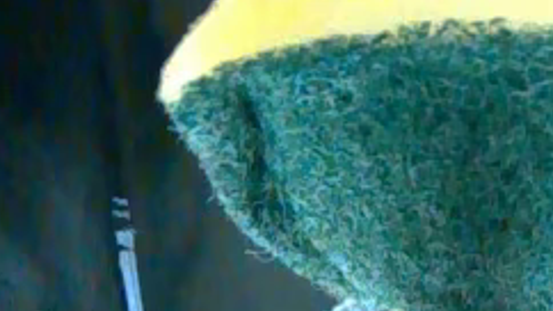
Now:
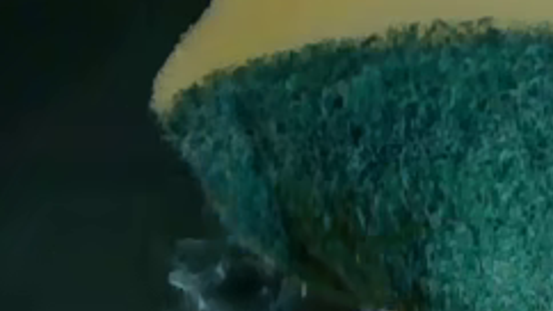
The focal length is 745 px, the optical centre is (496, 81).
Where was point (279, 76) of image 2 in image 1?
on the gripper
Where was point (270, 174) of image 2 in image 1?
on the gripper
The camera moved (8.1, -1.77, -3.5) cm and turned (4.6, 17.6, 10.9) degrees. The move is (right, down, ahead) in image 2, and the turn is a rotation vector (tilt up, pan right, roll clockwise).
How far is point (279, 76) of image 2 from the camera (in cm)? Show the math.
Same point in image 1: it moves with the camera, so can't triangulate
Depth by eye ~ 6.1 cm
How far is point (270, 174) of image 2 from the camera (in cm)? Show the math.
Same point in image 1: it moves with the camera, so can't triangulate
Depth by eye ~ 6.8 cm
